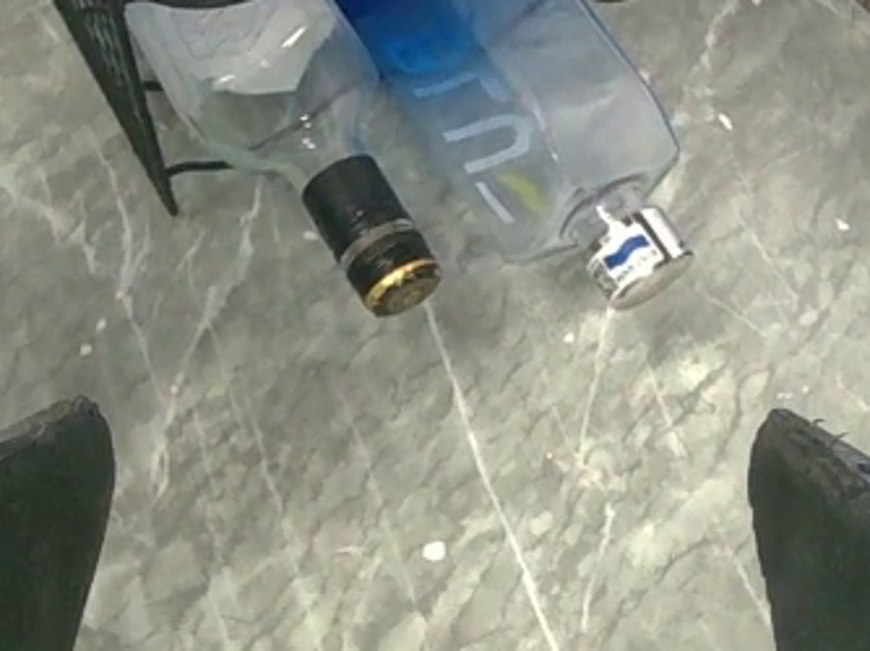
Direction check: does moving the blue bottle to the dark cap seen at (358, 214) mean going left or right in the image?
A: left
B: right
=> A
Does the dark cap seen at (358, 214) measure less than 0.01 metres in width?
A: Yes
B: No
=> B
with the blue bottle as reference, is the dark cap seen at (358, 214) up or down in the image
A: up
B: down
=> B
